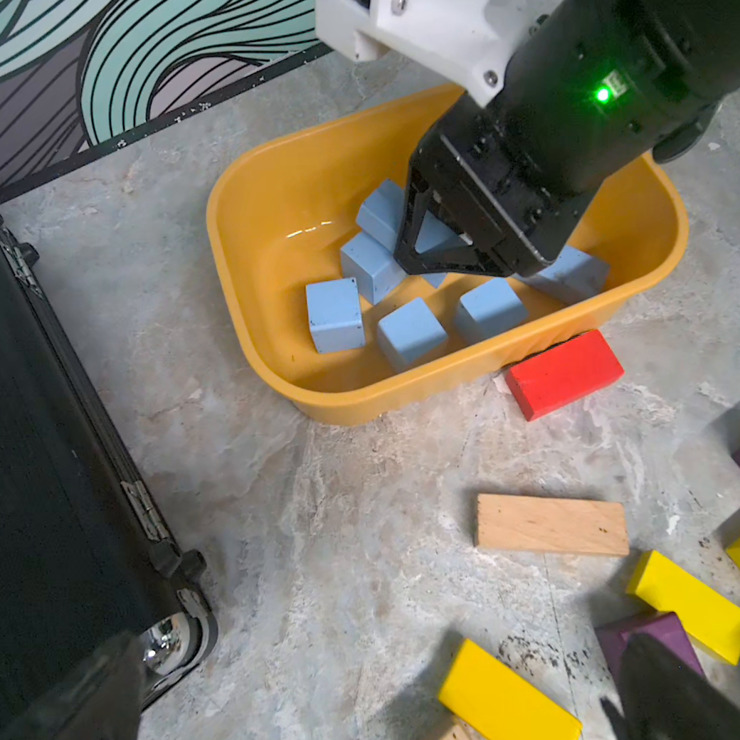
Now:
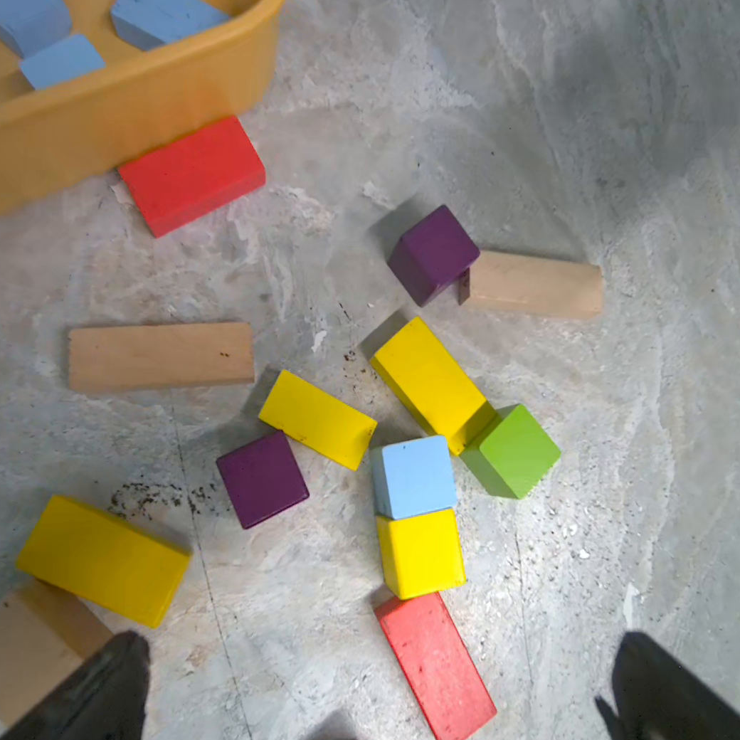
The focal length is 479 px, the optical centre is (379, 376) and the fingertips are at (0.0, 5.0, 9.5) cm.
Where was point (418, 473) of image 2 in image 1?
out of view
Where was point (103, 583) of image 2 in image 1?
[510, 733]
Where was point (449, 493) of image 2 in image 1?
out of view
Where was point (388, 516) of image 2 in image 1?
out of view
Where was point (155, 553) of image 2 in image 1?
[554, 713]
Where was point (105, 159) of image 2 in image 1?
[505, 363]
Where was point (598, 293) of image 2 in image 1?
out of view
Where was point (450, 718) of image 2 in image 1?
out of view
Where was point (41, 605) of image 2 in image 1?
out of view
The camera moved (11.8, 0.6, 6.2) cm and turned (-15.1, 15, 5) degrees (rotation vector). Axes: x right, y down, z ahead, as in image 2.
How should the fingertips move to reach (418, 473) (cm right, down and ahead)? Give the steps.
Match in image 1: out of view, so can't triangulate
Depth ≈ 20.6 cm
Right of the camera ≈ 1.7 cm
Down from the camera ≈ 3.9 cm
Offset = (right, down, depth) - fingertips = (1.7, 3.9, 20.6) - (0.0, 5.0, 9.5) = (1.7, -1.1, 11.1) cm
Would the fingertips close on that exact spot? no
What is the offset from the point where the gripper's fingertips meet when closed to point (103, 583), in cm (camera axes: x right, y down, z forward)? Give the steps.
Match in image 1: (510, 733)
Lens distortion: small
Corrected for the turn = (510, 733) rotated by (15.1, -15, -5) degrees = (393, 551)
Disparity in x = 393 - 103 = 290 px
Pixels from centre = 393 - 379 = 14 px
Depth = (focal length * move right - pixels from centre * move ahead) / disparity = (479 * 11.8 - 14 * 6.2) / 290 = (5652.2 - 86.8) / 290 = 5565.4 / 290 = 19.2 cm
Right of the camera ≈ -11.1 cm
Down from the camera ≈ 7.8 cm
Offset = (right, down, depth) - fingertips = (-11.1, 7.8, 19.2) - (0.0, 5.0, 9.5) = (-11.1, 2.8, 9.7) cm
Would the fingertips close on that exact spot? no
